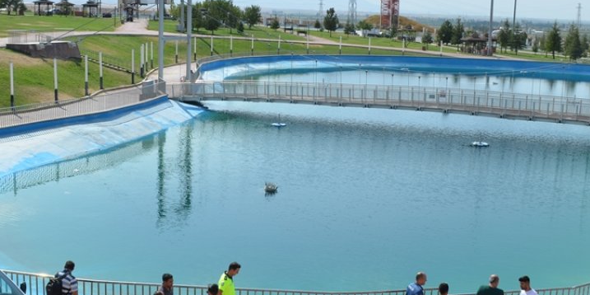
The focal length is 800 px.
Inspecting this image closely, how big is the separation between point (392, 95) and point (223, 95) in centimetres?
1223

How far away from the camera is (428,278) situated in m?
25.3

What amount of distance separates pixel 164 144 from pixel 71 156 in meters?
7.68

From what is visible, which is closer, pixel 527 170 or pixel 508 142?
pixel 527 170

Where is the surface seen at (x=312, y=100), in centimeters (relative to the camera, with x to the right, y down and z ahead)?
(121, -328, 5643)

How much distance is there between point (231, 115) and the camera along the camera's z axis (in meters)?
60.2

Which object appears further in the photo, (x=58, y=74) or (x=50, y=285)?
(x=58, y=74)

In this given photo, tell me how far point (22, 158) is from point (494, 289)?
29.5 metres

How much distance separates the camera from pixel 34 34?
63.5 meters

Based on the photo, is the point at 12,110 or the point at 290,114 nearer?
the point at 12,110

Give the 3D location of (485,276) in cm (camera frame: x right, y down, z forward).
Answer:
(606, 411, 2572)

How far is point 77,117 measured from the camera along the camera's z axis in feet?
151

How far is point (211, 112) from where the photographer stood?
199 ft

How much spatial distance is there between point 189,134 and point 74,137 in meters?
9.75

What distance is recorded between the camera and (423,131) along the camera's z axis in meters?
56.0

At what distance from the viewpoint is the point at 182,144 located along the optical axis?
1910 inches

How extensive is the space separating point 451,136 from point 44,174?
92.1 ft

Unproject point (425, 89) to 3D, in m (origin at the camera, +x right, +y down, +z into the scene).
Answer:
(8.97, -4.01, 55.54)

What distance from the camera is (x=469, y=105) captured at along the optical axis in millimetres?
53770

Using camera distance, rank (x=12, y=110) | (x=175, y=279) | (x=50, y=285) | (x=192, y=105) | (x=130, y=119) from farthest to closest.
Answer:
(x=192, y=105)
(x=130, y=119)
(x=12, y=110)
(x=175, y=279)
(x=50, y=285)

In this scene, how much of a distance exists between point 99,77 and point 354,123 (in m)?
19.8

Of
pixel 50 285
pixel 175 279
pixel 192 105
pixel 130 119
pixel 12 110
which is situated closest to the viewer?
pixel 50 285

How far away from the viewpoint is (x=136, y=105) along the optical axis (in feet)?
173
